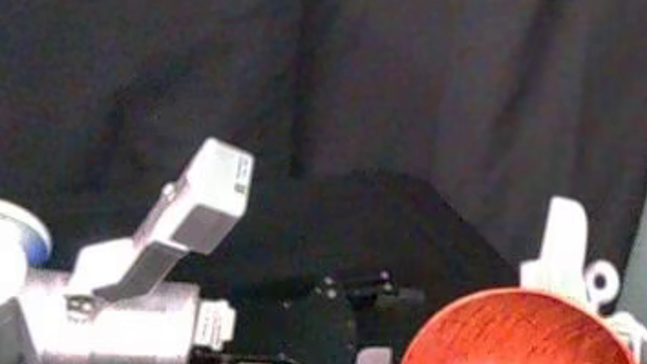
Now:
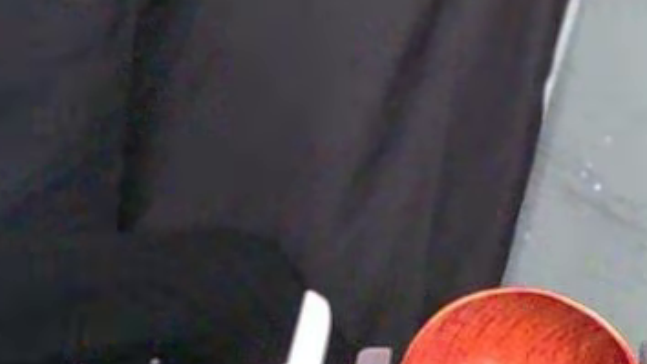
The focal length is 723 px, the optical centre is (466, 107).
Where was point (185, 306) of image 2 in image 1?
[363, 240]
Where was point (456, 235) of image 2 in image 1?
[596, 171]
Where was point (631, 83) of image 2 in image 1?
out of view
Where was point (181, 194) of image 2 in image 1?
[344, 141]
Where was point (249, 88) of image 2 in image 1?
[401, 38]
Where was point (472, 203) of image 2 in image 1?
[612, 140]
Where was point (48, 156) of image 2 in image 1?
[232, 109]
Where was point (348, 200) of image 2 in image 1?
[493, 141]
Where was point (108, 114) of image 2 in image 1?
[281, 68]
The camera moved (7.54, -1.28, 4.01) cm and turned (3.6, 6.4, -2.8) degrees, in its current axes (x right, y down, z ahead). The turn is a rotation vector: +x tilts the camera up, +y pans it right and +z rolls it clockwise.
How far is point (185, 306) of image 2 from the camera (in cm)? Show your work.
In image 1: (363, 240)
Lens distortion: small
With the camera's turn undone = (363, 240) rotated by (-3.6, -6.4, 2.8) degrees = (269, 284)
Disparity in x = 269 - 185 = 84 px
Pixels from centre = 269 - 466 = -197 px
Depth = (focal length * move right - pixels from centre * move ahead) / disparity = (723 * 7.54 - (-197) * 4.01) / 84 = (5451.42 - (-789.97)) / 84 = 6241.39 / 84 = 74.3 cm
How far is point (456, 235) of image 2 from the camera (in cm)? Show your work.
In image 1: (596, 171)
Lens distortion: small
With the camera's turn undone = (596, 171) rotated by (-3.6, -6.4, 2.8) degrees = (510, 220)
Disparity in x = 510 - 456 = 54 px
Pixels from centre = 510 - 466 = 44 px
Depth = (focal length * move right - pixels from centre * move ahead) / disparity = (723 * 7.54 - 44 * 4.01) / 54 = (5451.42 - 176.44) / 54 = 5274.98 / 54 = 97.7 cm
